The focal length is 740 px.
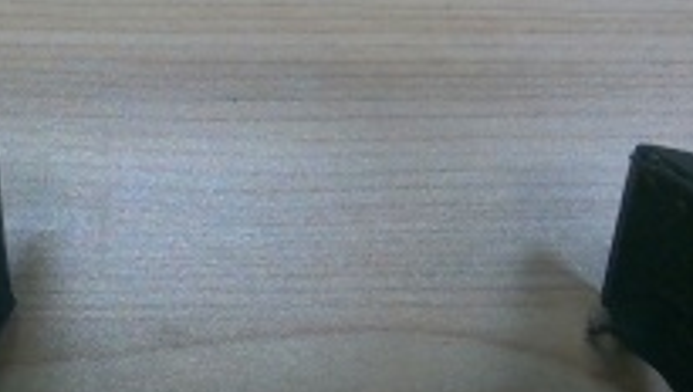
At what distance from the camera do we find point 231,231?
0.386ft

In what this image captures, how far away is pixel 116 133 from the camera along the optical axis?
12.1cm

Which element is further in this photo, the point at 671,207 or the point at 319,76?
the point at 319,76

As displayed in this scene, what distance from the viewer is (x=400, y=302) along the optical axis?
0.383ft

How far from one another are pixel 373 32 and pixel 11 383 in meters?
0.084

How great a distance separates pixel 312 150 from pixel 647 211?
5.3 centimetres

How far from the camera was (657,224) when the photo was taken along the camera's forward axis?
8.9cm

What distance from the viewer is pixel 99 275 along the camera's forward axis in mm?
112

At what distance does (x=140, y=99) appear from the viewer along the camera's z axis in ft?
0.406

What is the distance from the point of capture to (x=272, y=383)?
0.361 feet

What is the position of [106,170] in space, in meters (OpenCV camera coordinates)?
(-0.040, -0.004, 0.118)

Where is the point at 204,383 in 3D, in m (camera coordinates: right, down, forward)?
(-0.021, 0.028, 0.109)

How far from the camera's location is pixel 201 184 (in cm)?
12.0

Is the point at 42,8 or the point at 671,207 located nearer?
the point at 671,207

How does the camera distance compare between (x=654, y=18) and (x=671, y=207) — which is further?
(x=654, y=18)

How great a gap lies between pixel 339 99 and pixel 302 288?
3.4 cm

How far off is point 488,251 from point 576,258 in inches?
0.56

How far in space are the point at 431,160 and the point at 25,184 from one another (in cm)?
6.8

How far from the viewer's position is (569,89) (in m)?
0.136

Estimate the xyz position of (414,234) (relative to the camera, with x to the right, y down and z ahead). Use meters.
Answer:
(0.010, 0.006, 0.121)
